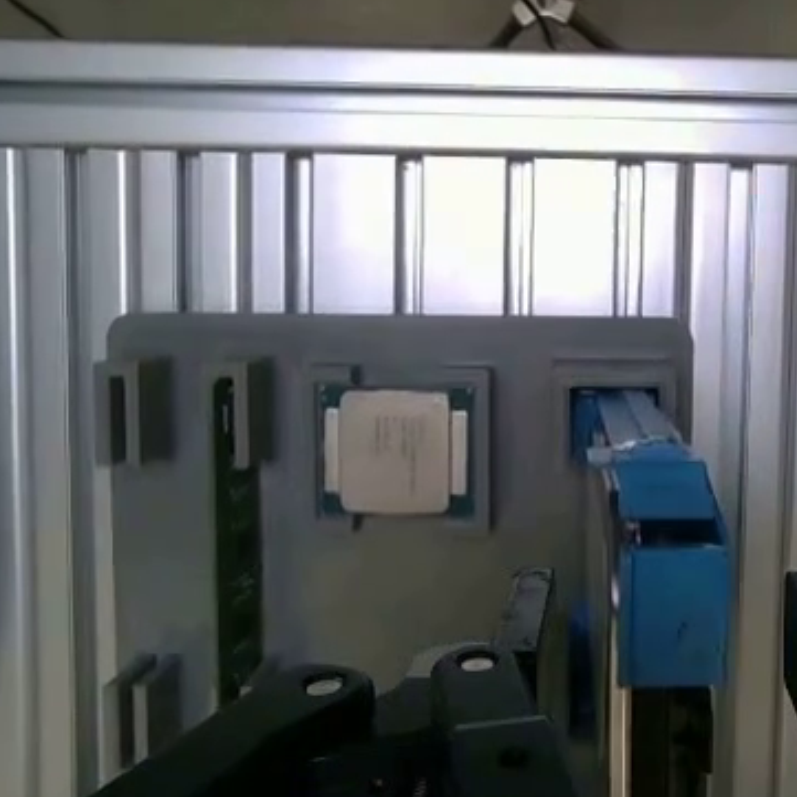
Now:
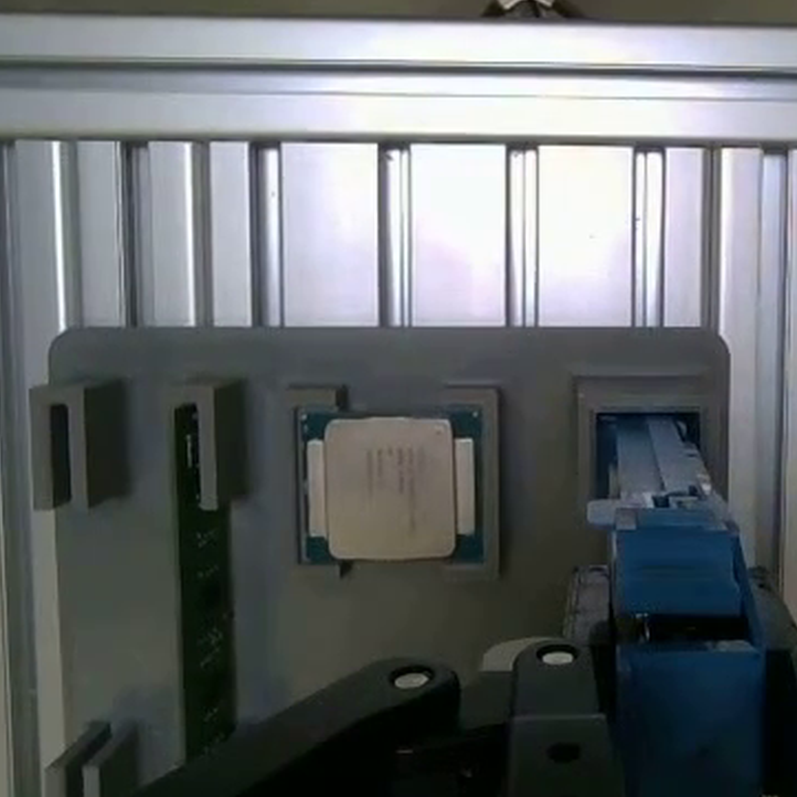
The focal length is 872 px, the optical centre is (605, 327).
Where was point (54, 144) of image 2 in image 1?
[120, 153]
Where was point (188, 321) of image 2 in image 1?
[230, 307]
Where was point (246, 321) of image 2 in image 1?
[279, 307]
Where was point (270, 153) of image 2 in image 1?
[303, 162]
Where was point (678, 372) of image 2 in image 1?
[645, 355]
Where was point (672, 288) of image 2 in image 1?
[649, 282]
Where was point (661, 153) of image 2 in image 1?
[641, 166]
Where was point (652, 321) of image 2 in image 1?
[631, 310]
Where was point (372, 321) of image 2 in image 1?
[387, 308]
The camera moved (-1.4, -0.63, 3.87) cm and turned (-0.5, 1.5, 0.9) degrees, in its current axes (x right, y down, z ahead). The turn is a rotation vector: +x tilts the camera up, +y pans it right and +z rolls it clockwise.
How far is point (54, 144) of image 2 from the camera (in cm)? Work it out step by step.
In image 1: (120, 153)
Lens distortion: too large to triangulate
Depth ≈ 26.3 cm
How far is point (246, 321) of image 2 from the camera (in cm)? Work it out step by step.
In image 1: (279, 307)
Lens distortion: small
Without the rotation = (279, 307) rotated by (0.5, -1.5, -0.9) degrees = (252, 304)
Parallax in y = 304 - 321 = -17 px
Pixels from centre = 304 - 327 = -23 px
Depth = (focal length · move down - pixels from centre · move ahead) / parallax = (872 · (-0.63) - (-23) · 3.87) / (-17) = (-549.36 - (-89.01)) / (-17) = -460.35 / (-17) = 27.1 cm
